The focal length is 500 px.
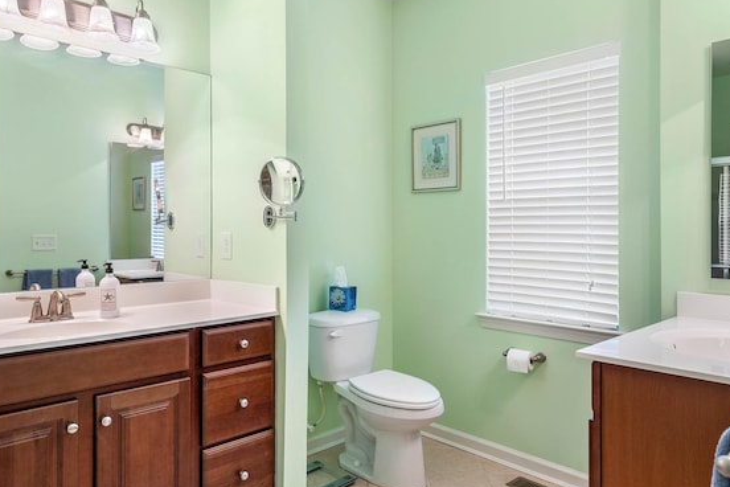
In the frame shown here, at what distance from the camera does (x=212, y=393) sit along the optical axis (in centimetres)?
184

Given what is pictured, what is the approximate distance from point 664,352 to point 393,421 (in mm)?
1174

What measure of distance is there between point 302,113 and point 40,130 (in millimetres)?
1048

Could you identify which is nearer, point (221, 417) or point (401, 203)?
point (221, 417)

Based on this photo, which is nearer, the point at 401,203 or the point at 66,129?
the point at 66,129

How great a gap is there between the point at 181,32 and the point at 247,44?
388 millimetres

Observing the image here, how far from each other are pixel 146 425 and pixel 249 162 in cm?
115

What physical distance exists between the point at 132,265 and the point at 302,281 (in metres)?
0.80

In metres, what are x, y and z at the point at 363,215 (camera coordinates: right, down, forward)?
(-0.01, -0.17, 2.99)

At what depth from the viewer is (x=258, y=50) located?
2152 millimetres

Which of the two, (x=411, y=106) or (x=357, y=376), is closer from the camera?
(x=357, y=376)

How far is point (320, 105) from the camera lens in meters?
2.76

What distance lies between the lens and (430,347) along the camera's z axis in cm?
296

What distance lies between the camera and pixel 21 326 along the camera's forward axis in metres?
1.72

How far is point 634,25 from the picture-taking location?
2171mm

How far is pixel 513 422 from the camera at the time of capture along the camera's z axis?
2568 millimetres

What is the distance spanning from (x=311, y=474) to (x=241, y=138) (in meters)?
1.69

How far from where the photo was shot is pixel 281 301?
2.06 m

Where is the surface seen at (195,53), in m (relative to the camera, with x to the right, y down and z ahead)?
(-0.83, -0.93, 2.39)

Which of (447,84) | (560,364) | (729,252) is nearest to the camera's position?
(729,252)

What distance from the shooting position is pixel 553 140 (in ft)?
8.03

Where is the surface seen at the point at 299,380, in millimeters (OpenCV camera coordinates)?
(-279, 581, 2093)

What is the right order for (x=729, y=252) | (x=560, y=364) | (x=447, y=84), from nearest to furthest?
(x=729, y=252)
(x=560, y=364)
(x=447, y=84)
